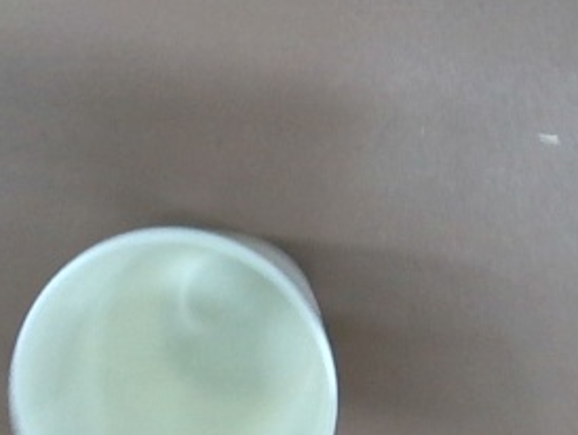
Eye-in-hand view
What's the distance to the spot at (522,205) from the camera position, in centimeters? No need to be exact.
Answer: 26
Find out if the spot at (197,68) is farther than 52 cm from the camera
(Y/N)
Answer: N
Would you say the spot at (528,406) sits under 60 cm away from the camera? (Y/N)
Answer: Y
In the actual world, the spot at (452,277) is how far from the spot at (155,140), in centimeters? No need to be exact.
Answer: 11
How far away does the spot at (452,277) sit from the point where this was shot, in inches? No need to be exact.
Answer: 10
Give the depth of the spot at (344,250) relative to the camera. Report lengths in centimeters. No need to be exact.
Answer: 26
